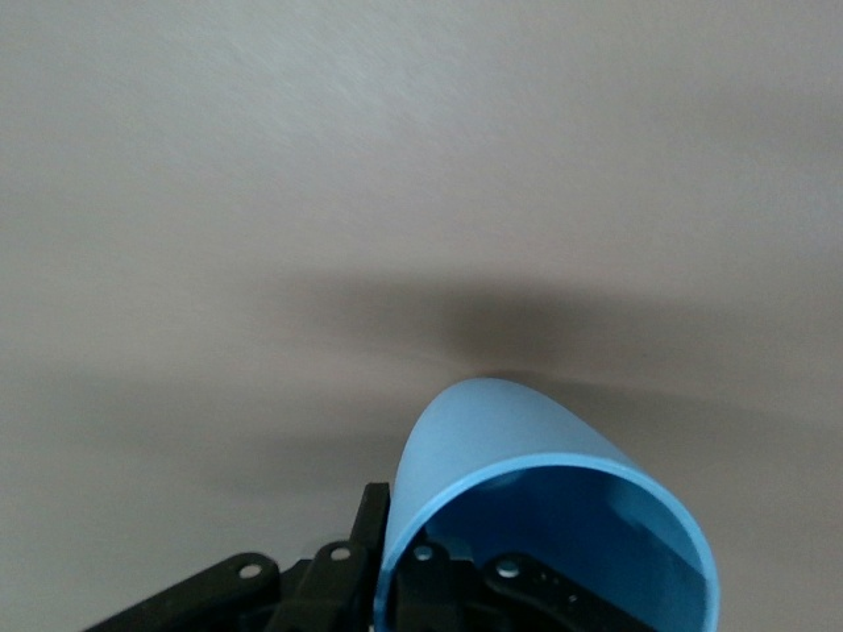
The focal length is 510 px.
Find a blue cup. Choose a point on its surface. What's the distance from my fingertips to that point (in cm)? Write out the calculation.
Where the fingertips would meet: at (393, 514), depth ≈ 16.4 cm
Blue cup: at (481, 506), depth ≈ 21.6 cm
Ahead = object depth - fingertip depth = 21.6 - 16.4 = 5.2 cm
Right of the fingertips ≈ 3.4 cm
Down from the fingertips ≈ 1.6 cm
Straight-line distance = sqrt(ahead^2 + right^2 + down^2) = sqrt(5.2^2 + 3.4^2 + 1.6^2) = 6.4 cm
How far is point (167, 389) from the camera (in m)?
0.238
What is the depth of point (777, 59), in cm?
20.0
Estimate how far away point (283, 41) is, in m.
0.197
